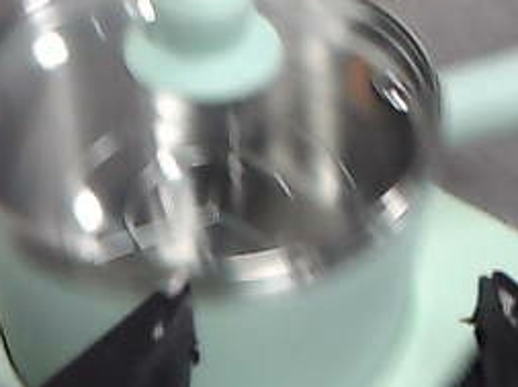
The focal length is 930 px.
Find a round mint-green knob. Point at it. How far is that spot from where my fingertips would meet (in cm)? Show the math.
Where the fingertips would meet: pixel (346, 305), depth ≈ 12.3 cm
Round mint-green knob: pixel (203, 50), depth ≈ 28.5 cm
Ahead = object depth − fingertip depth = 28.5 − 12.3 = 16.2 cm
Right of the fingertips ≈ -4.3 cm
Down from the fingertips ≈ -4.0 cm
Distance = √(ahead² + right² + down²) = √(16.2² + (-4.3)² + (-4.0)²) = 17.2 cm
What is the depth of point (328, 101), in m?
0.330
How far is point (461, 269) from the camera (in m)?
0.365
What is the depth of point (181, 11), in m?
0.279
